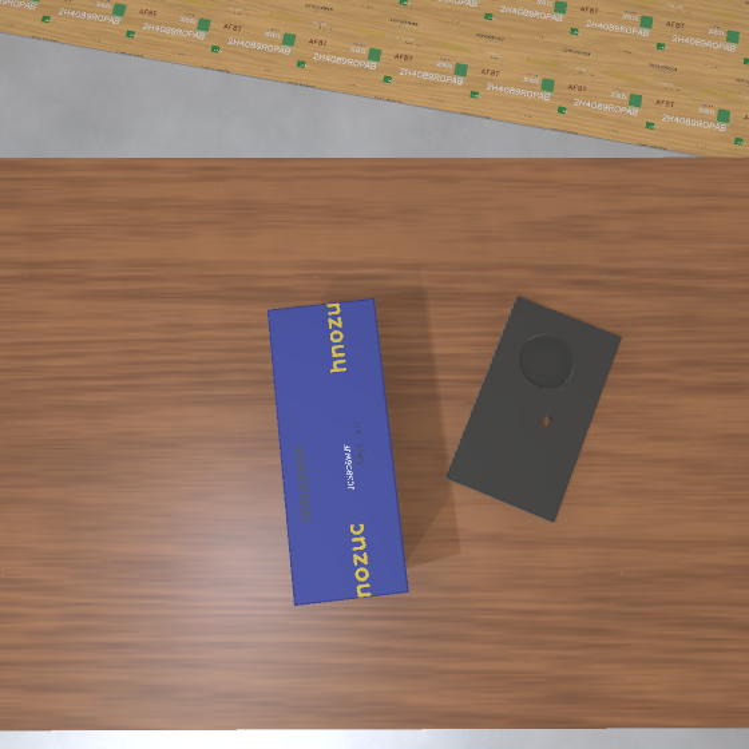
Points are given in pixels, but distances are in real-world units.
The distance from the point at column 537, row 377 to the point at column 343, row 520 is 16cm.
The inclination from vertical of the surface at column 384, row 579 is 90°.
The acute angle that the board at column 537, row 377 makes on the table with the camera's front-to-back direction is 21°.
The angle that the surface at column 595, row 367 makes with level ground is 0°.
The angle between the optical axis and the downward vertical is 10°.
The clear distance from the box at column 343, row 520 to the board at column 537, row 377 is 3cm.
